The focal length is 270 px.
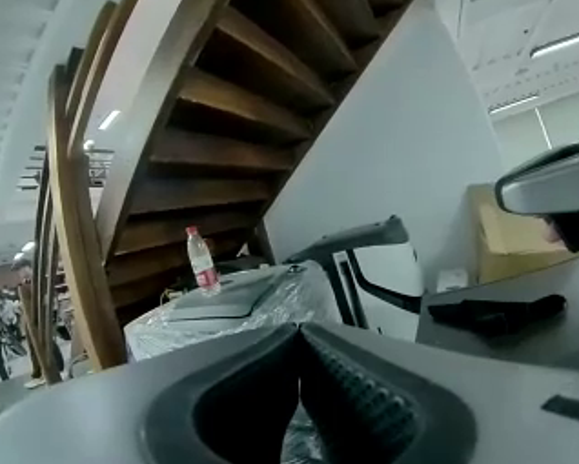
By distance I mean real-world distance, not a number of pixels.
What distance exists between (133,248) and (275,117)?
994 millimetres

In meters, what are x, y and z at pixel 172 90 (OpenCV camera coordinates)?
(-0.383, -0.452, 0.769)

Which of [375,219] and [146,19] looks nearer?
[146,19]

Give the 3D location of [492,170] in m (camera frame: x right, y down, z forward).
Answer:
(1.236, -0.343, 1.415)

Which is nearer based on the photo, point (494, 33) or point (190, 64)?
point (190, 64)

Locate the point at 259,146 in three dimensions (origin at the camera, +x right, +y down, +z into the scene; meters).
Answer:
(-0.181, -0.510, 1.572)

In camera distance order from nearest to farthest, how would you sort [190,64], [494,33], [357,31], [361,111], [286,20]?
[190,64], [286,20], [357,31], [361,111], [494,33]

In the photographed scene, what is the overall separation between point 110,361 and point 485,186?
7.041 ft

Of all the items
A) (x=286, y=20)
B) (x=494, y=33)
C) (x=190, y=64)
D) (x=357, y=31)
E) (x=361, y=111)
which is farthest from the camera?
(x=494, y=33)

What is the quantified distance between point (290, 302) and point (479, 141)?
4.995 feet

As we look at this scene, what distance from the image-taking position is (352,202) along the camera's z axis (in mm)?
1814

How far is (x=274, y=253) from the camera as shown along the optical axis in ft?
7.179

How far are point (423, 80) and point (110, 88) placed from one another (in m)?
1.807

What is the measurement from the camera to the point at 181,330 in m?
0.734

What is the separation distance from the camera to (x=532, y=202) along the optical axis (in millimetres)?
144

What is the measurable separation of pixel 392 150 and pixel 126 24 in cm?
157.7

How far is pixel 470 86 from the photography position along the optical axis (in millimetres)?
1358

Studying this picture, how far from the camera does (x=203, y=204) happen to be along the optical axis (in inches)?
55.51

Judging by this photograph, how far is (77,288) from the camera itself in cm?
100.8

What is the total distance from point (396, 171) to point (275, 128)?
2.677 ft

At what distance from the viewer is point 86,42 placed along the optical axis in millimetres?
935

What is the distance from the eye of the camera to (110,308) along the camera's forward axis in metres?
1.106

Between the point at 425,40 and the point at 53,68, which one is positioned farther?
the point at 425,40
